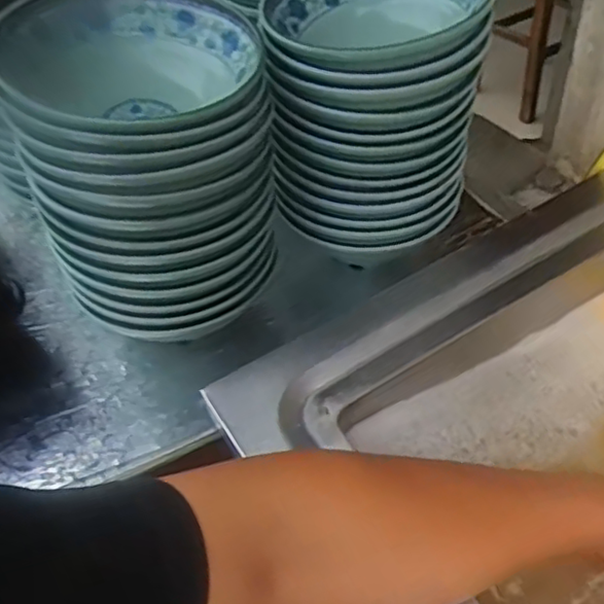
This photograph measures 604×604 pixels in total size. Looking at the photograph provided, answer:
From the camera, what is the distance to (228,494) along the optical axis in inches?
13.02

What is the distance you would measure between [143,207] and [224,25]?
0.449 ft

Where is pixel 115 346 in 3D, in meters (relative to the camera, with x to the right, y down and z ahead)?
(-0.164, 0.039, 0.603)

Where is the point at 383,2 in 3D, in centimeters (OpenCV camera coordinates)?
(6.5, -24.0, 54.3)

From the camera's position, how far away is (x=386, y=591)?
1.175 ft

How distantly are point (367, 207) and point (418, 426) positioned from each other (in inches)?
7.19

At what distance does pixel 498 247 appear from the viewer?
1.874 feet

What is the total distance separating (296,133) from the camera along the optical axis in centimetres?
49.4

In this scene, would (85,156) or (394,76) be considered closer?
(85,156)

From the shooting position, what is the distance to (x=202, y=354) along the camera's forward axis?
1.963 ft

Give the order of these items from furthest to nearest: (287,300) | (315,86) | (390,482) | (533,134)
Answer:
1. (533,134)
2. (287,300)
3. (315,86)
4. (390,482)

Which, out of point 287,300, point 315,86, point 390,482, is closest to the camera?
point 390,482

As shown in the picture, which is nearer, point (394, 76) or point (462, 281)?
point (394, 76)

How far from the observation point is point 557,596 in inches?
18.06

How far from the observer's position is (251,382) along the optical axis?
51.1 centimetres

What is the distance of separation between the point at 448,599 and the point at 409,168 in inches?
12.35

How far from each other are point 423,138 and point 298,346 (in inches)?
7.33

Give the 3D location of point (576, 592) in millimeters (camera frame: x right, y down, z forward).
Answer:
(189, 200, 457)

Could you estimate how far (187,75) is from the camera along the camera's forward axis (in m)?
0.490

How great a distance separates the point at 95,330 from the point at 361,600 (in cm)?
36.4

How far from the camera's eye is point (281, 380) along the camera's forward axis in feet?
1.688

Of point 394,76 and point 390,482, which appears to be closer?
point 390,482
